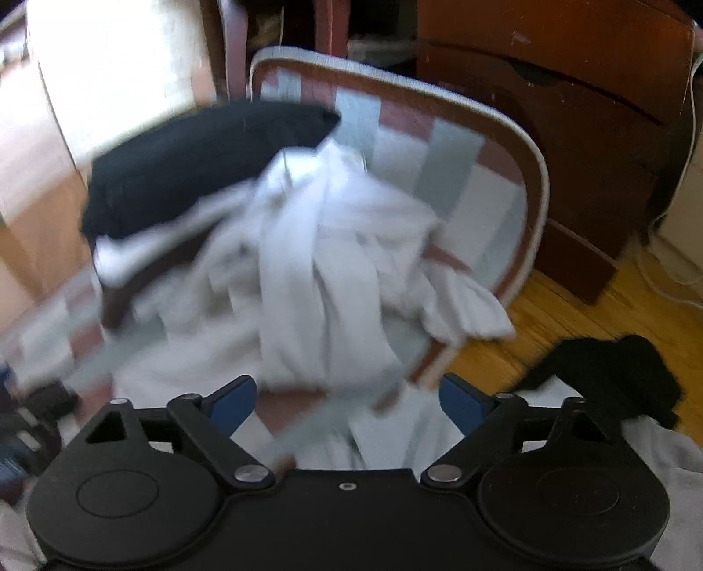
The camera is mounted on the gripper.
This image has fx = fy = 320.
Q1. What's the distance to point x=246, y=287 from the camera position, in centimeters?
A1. Depth: 30.3 cm.

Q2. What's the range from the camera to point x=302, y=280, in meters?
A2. It's roughly 0.266 m from the lens.

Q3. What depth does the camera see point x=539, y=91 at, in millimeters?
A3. The depth is 269 mm.

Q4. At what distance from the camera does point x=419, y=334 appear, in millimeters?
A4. I'd say 343 mm.

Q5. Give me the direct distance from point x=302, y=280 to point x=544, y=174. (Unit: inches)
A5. About 11.7 in apart.

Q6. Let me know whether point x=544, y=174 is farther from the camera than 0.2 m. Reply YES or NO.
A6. YES.

